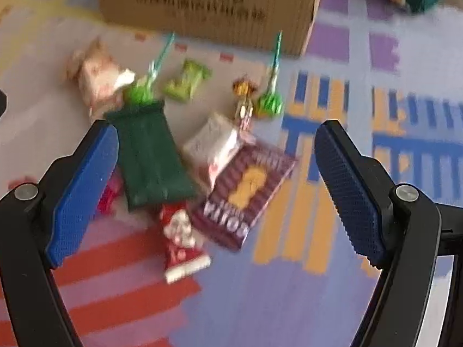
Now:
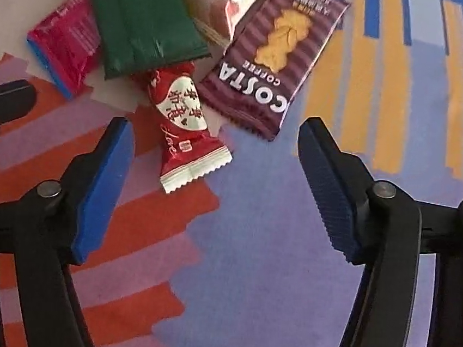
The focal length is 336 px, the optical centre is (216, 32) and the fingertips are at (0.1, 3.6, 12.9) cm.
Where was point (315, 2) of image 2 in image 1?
[272, 161]
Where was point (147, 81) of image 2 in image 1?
[156, 213]
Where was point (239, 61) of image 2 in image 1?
[217, 201]
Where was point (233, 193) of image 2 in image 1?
[211, 283]
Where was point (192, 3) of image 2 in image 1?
[187, 163]
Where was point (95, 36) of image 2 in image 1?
[119, 179]
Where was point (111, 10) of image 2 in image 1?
[130, 162]
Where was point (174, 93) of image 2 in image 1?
[174, 221]
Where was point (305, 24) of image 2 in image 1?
[263, 177]
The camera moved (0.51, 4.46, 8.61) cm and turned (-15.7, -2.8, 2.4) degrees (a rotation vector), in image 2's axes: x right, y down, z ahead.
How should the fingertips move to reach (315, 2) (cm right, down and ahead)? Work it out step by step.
Match in image 1: (272, 161)
Lens distortion: too large to triangulate
Depth ≈ 17.9 cm
Right of the camera ≈ 5.5 cm
Down from the camera ≈ -1.6 cm
From the fingertips = (right, down, depth) − fingertips = (5.5, -1.6, 17.9) − (0.1, 3.6, 12.9) = (5.4, -5.2, 5.0) cm
Between the fingers? no
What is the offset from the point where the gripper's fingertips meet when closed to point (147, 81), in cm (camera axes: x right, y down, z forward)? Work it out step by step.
Match in image 1: (156, 213)
Lens distortion: too large to triangulate
Depth ≈ 15.9 cm
Right of the camera = (x − centre x) × depth ÷ focal length = (147 − 216) × 15.9 ÷ 336 = -3.3 cm
Down from the camera = (y − centre y) × depth ÷ focal length = (81 − 32) × 15.9 ÷ 336 = 2.3 cm
From the fingertips = (right, down, depth) − fingertips = (-3.3, 2.3, 15.9) − (0.1, 3.6, 12.9) = (-3.4, -1.3, 3.0) cm
Between the fingers? no
